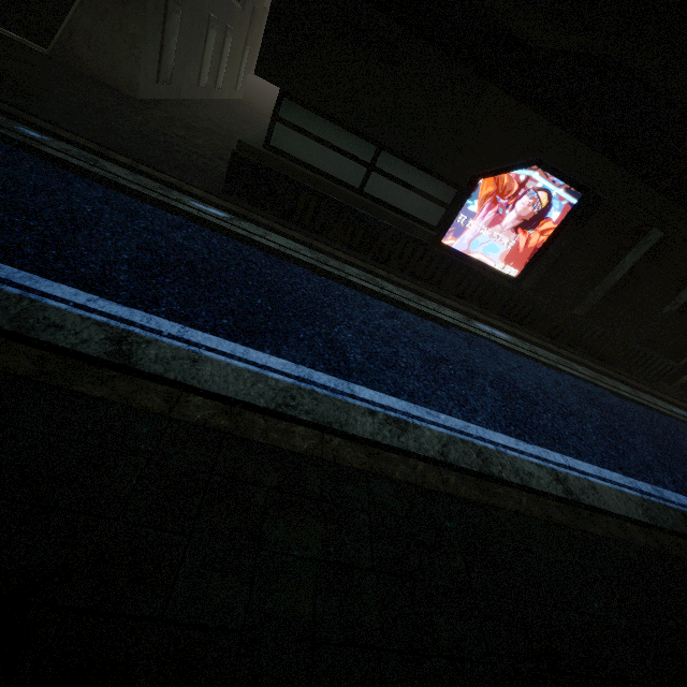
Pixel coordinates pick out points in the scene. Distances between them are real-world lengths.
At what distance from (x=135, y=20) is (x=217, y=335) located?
10.0 metres

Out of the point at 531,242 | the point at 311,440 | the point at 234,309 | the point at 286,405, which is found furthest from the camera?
the point at 531,242

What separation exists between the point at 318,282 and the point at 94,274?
2945 millimetres

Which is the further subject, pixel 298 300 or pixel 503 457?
pixel 298 300

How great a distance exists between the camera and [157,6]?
28.6 feet

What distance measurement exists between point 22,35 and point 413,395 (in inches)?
513

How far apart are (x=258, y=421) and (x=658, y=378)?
1136cm

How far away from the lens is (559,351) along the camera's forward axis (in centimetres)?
823

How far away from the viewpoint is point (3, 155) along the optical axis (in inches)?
174

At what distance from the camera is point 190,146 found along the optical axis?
316 inches

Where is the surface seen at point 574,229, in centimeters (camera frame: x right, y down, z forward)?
(466, -230, 692)

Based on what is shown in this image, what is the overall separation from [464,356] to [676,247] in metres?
5.71

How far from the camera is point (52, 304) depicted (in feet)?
9.68

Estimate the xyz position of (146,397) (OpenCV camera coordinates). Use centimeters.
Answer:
(-151, 42, 263)

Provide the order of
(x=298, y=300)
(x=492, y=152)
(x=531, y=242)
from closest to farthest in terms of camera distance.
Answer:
(x=298, y=300), (x=492, y=152), (x=531, y=242)

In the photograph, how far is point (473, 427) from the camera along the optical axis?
14.0ft

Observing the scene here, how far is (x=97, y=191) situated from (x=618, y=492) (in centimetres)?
813

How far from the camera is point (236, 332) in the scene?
371 cm

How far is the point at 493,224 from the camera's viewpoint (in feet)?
23.0

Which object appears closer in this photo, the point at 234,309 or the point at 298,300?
the point at 234,309

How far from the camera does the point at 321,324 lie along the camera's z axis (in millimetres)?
4574

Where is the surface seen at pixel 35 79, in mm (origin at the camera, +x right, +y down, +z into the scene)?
(-6257, -5361, 6988)

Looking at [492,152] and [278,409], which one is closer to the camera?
[278,409]
